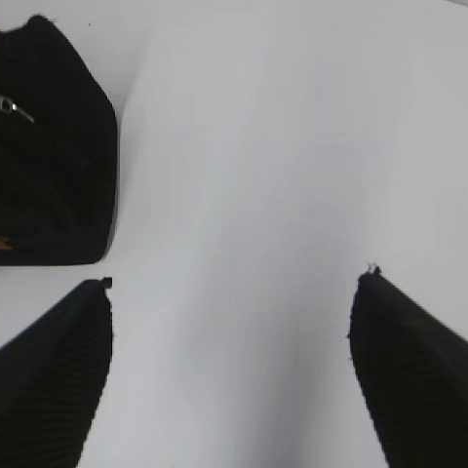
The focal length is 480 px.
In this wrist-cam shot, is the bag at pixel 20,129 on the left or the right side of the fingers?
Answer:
left
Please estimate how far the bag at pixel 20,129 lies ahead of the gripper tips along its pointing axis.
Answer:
approx. 8.8 inches
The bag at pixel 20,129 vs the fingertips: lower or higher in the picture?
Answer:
higher
